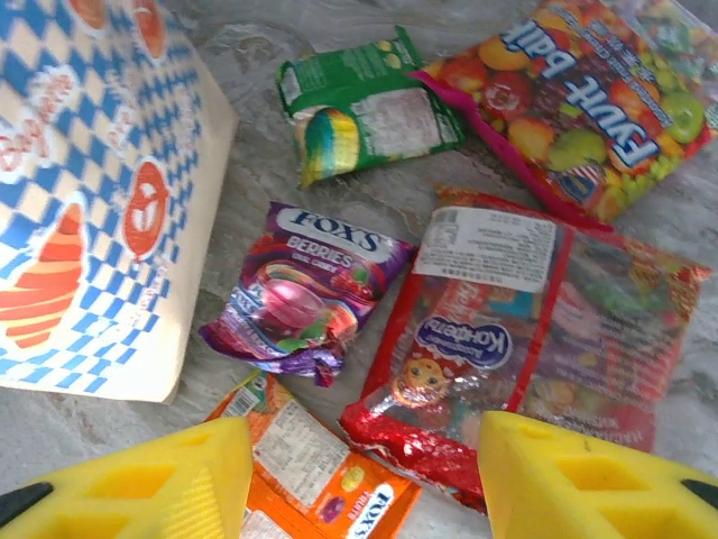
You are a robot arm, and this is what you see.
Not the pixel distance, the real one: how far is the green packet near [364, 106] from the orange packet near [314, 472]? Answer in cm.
Around 29.9 centimetres.

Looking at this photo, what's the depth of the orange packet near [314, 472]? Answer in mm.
Depth: 302 millimetres.

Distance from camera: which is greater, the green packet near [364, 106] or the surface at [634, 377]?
The green packet near [364, 106], by depth.

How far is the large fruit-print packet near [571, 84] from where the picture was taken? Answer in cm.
The camera is 35.1 centimetres from the large fruit-print packet near [571, 84].

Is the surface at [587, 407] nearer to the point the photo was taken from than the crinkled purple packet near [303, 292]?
yes

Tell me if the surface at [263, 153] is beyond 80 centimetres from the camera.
no

